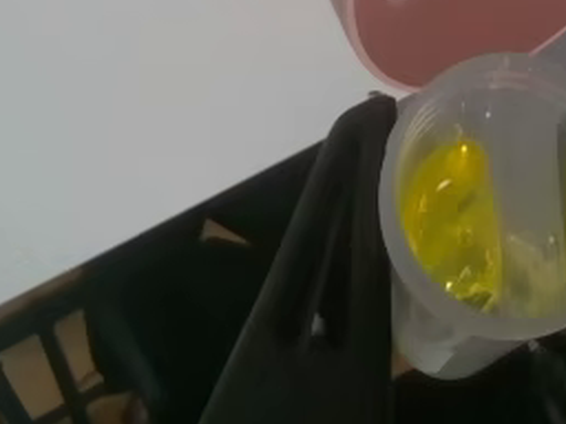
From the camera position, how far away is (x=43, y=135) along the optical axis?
306 millimetres

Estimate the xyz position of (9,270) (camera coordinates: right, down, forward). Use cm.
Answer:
(-12.4, 2.6, 36.5)

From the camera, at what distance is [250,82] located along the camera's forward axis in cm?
34.0

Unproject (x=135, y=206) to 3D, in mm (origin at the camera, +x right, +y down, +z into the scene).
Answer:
(-70, -3, 372)

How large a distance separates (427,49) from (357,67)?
0.09 m

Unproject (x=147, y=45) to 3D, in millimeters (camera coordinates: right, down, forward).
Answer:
(-52, -66, 293)

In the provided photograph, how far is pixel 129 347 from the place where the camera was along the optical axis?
0.83 meters

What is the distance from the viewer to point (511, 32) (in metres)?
0.29

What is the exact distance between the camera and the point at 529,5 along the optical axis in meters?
0.29

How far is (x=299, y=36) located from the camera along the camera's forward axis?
331mm

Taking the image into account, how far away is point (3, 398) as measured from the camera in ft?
2.97

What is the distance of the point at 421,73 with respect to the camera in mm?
272

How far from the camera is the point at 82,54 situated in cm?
28.3
